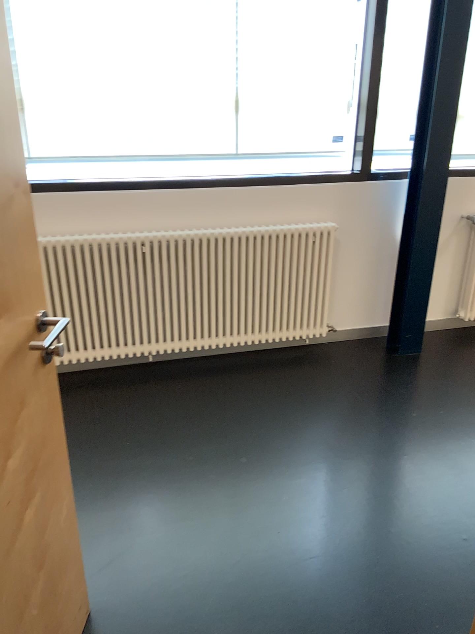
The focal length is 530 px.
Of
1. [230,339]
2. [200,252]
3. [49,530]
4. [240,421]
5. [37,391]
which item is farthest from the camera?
[230,339]

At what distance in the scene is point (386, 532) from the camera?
6.60 ft

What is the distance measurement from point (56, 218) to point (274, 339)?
1.49 m

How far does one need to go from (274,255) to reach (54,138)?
4.54 ft

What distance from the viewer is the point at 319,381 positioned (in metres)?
3.10

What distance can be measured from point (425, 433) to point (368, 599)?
3.46ft

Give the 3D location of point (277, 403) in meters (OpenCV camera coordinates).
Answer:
(0.22, 0.51, 2.87)

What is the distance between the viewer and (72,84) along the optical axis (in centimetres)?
279

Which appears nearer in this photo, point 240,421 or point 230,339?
point 240,421

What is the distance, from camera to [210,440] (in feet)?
8.38

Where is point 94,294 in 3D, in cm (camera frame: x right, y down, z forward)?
(-81, -9, 300)

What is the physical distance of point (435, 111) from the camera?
2.87 meters

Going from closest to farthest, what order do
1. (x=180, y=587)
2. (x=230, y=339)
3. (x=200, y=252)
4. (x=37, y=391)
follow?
(x=37, y=391)
(x=180, y=587)
(x=200, y=252)
(x=230, y=339)

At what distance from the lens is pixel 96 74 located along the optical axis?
2.79 m

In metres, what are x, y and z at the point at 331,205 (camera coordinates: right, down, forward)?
(0.58, -0.64, 3.24)

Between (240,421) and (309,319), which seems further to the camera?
(309,319)

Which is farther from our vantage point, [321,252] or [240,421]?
[321,252]

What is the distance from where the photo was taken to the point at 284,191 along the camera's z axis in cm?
311

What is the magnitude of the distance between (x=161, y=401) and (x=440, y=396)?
5.08ft

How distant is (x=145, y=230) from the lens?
9.67 feet

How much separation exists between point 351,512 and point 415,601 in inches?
16.4

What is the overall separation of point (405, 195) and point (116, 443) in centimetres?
216

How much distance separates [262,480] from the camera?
2287 millimetres
